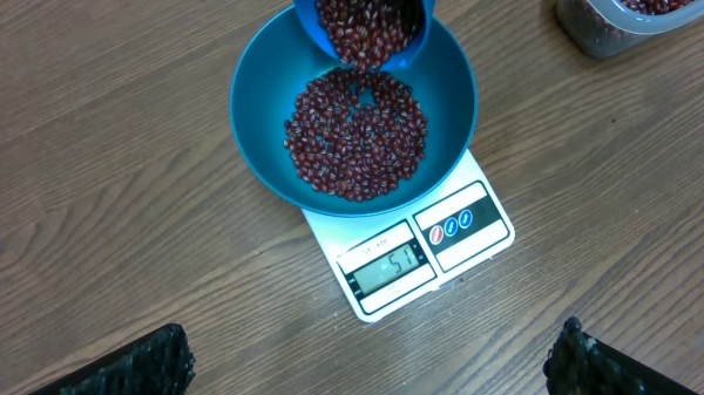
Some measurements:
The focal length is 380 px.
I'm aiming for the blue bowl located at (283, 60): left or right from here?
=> left
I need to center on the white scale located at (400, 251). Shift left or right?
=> right
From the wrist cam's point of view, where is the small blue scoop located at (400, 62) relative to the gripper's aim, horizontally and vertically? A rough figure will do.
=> 2 centimetres to the right; 5 centimetres up
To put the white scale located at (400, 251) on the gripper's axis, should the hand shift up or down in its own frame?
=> down
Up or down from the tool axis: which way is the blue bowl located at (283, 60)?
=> up
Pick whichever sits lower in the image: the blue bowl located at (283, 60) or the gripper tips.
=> the gripper tips
